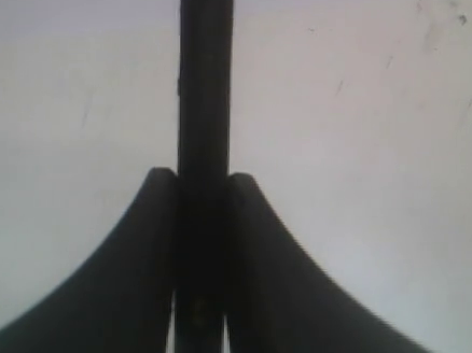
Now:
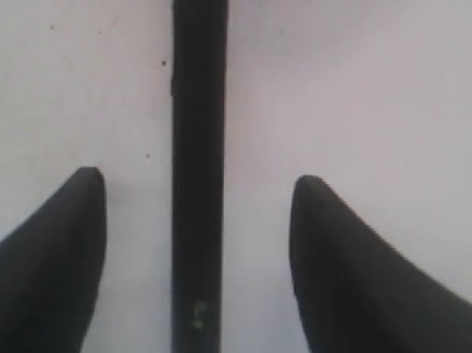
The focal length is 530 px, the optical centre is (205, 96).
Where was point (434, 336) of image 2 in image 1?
on the gripper
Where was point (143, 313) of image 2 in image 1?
out of view
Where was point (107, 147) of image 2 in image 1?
out of view
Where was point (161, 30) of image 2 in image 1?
out of view
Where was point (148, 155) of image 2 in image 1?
out of view
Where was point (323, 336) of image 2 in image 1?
on the gripper
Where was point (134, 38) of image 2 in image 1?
out of view
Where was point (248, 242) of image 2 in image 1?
out of view
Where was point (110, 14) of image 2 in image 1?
out of view
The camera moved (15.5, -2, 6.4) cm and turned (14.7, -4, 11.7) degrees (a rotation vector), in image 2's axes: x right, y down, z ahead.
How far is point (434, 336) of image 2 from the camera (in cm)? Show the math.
Same point in image 1: it moves with the camera, so can't triangulate
Estimated depth ≈ 6.6 cm
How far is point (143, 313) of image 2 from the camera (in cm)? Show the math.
Same point in image 1: out of view, so can't triangulate
Estimated depth ≈ 13.1 cm
